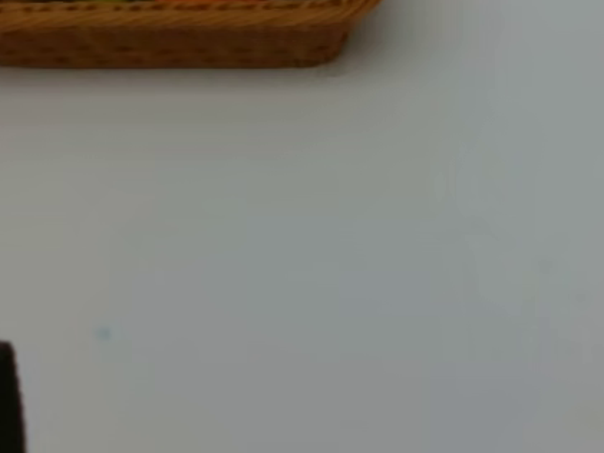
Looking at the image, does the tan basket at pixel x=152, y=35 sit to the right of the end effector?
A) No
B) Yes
A
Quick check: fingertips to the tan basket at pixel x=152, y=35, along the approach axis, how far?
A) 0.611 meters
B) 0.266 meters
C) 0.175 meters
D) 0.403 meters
D
